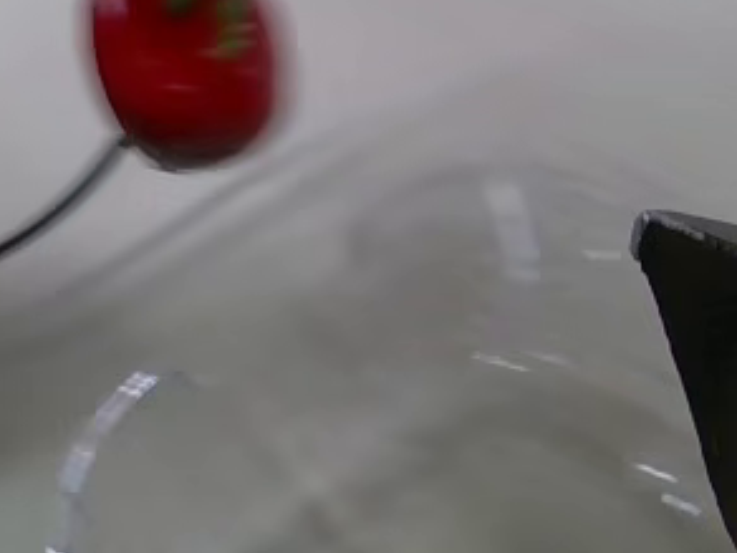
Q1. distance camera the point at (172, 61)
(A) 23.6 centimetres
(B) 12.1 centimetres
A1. B

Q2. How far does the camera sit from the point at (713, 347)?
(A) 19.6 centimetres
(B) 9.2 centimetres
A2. B

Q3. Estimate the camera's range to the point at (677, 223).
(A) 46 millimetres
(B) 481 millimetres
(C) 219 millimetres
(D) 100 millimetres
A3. D

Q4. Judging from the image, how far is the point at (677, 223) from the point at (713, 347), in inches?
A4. 0.5 inches

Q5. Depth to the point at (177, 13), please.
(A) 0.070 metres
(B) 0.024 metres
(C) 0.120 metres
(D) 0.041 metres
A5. C

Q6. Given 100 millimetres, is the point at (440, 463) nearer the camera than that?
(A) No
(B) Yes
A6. A

